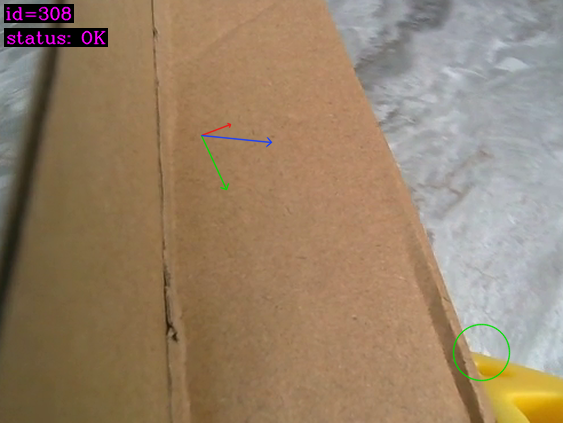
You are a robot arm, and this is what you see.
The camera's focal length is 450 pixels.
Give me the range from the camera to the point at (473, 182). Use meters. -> 0.33
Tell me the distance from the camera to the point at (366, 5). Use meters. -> 0.46
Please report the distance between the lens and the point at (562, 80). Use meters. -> 0.41
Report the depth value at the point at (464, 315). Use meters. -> 0.27
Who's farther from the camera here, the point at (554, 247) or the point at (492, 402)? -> point at (554, 247)
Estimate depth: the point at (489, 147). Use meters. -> 0.35
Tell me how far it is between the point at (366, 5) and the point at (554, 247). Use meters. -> 0.31
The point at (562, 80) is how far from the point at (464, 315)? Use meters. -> 0.28
